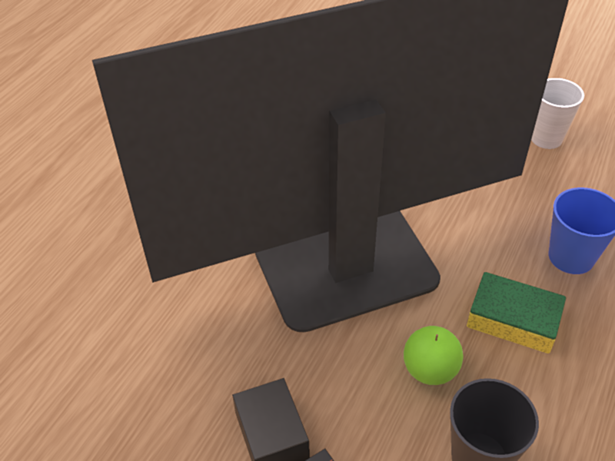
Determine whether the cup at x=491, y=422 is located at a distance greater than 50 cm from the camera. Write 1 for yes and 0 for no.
1

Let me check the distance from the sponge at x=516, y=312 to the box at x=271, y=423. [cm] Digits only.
33.4

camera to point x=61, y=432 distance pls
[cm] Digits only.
86.8

